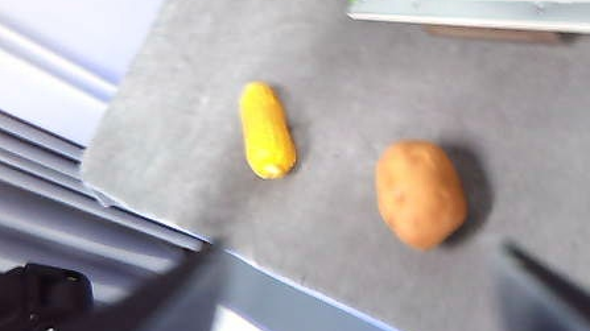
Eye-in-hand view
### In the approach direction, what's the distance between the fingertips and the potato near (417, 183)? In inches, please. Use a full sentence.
In the pointing direction, the distance still to close between the jaws and the potato near (417, 183) is 11.1 in.

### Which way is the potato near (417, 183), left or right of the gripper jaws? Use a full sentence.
With the gripper as reference, the potato near (417, 183) sits to the right.

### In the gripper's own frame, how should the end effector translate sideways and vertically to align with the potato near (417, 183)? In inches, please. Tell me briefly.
It's 1.4 in to the right and 4.5 in down.

